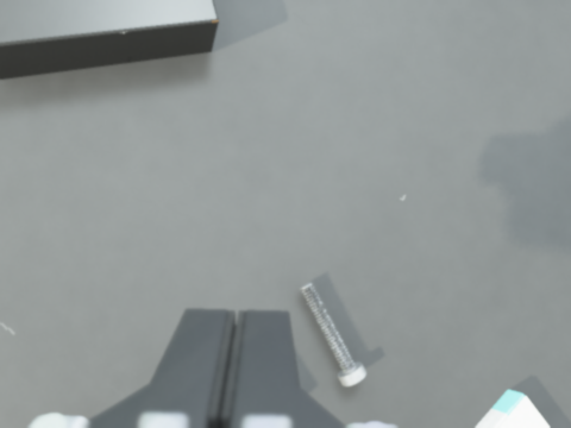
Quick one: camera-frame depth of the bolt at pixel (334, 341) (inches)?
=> 7.8 inches, roughly.
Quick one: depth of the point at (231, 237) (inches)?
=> 7.9 inches, roughly.
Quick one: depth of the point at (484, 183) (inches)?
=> 9.4 inches, roughly.
